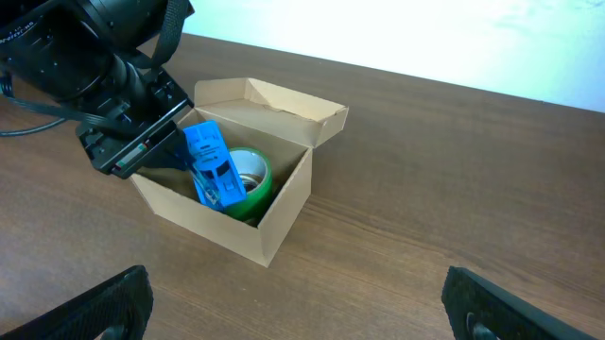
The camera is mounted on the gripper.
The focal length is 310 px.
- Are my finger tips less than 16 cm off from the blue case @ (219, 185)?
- Nope.
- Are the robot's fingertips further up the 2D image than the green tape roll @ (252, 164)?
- Nope.
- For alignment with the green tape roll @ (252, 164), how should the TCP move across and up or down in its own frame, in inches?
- Left: 2.7 in; down: 4.0 in.
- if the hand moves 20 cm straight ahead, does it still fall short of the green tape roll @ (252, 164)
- Yep.
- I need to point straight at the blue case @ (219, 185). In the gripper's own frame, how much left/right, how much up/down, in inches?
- Left: 3.9 in; down: 4.0 in.
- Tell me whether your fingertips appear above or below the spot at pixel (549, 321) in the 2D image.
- Above.
